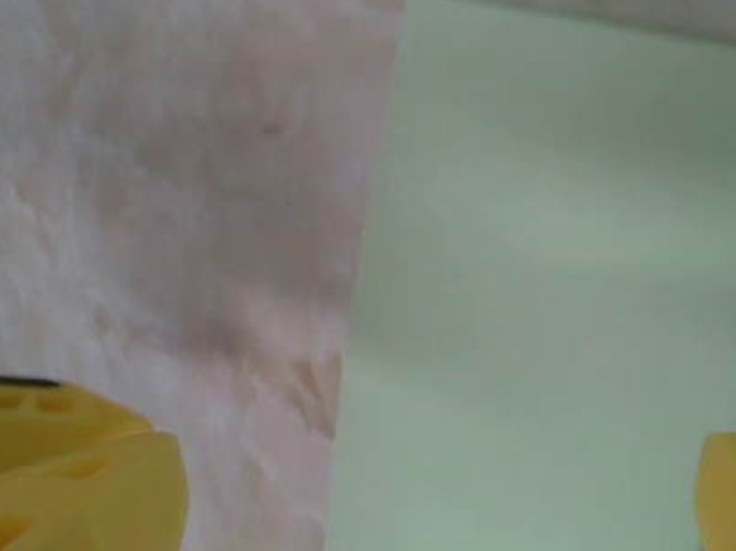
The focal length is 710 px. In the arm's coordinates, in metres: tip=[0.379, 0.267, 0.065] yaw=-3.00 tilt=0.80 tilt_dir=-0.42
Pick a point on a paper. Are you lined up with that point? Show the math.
Paper: at (595, 190)
Where the gripper would land, going straight down: (633, 370)
Offset right in the picture ≈ -0.007 m
Offset up in the picture ≈ 0.033 m
Picture right, in the arm's axes = (cos(yaw), sin(yaw)) = (cos(-3.00), sin(-3.00)) = (-0.990, -0.141)
Picture up, in the arm's axes = (-sin(yaw), cos(yaw)) = (0.141, -0.990)
Move = offset right × picture right + offset up × picture up = -0.007 × (-0.990, -0.141) + 0.033 × (0.141, -0.990) = (0.012, -0.032) m
New position = tip + move = (0.379, 0.267) + (0.012, -0.032) = (0.391, 0.235) m
Length of the move = √(0.012² + (-0.032)²) = 0.034 m
Lined up (within 0.02 m)? 0.034 ≥ 0.02, so no
